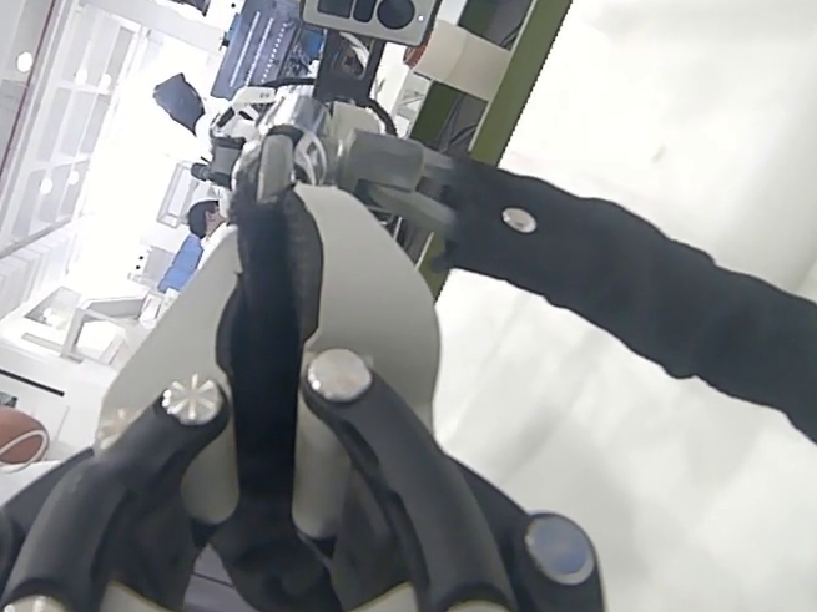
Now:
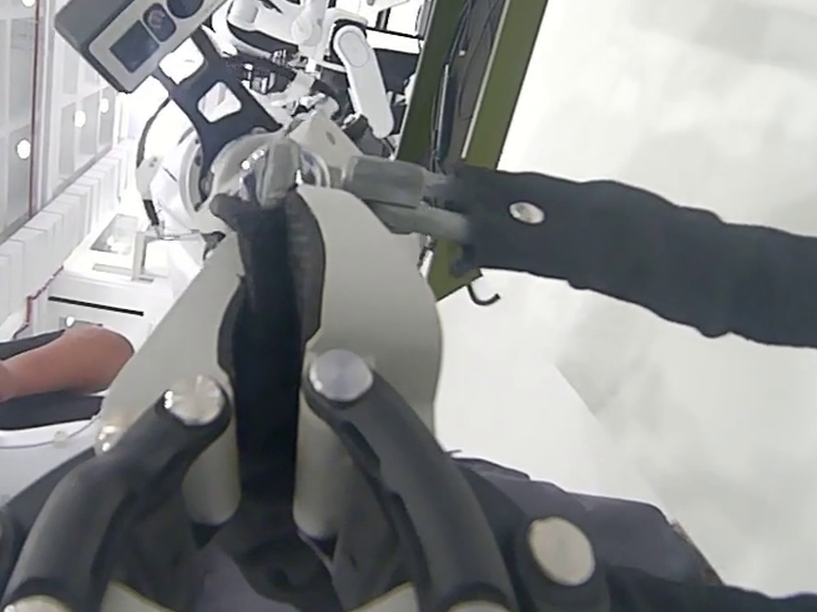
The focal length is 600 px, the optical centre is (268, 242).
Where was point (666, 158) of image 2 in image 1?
[562, 347]
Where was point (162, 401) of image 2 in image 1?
on the gripper
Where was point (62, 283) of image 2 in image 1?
out of view
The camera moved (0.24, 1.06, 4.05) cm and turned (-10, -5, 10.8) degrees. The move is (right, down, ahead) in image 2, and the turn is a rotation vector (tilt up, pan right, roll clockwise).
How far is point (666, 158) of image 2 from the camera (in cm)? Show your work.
Same point in image 1: (562, 347)
Lens distortion: too large to triangulate
Depth ≈ 36.1 cm
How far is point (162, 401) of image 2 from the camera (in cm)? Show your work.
Same point in image 1: it moves with the camera, so can't triangulate
Depth ≈ 8.5 cm
